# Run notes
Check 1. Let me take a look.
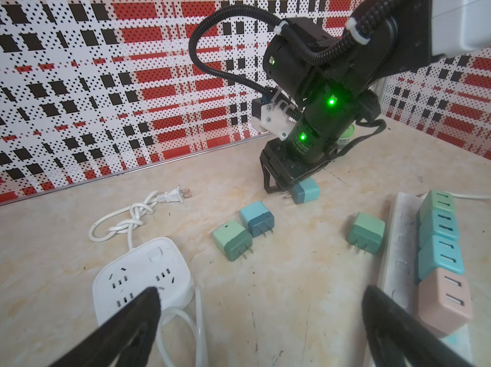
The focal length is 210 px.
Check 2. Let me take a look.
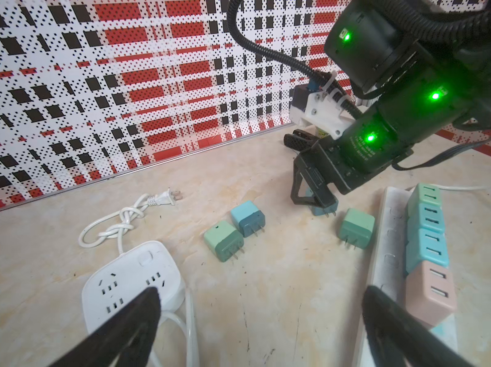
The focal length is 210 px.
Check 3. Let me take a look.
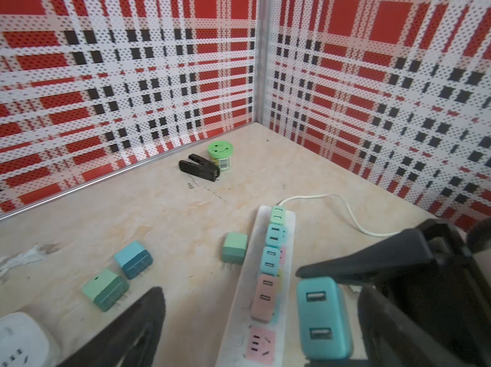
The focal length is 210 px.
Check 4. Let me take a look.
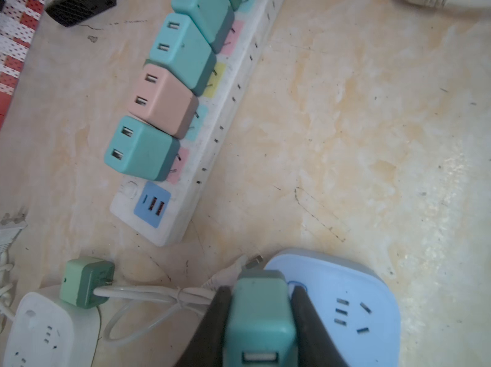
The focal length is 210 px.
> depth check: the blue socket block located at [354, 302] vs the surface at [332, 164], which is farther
The surface at [332, 164]
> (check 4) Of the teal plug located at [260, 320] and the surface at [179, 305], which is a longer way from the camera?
The surface at [179, 305]
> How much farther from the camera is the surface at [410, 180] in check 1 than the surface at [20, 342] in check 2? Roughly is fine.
14 cm
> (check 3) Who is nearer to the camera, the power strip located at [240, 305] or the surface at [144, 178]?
The power strip located at [240, 305]
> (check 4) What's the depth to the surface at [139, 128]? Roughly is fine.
16 cm
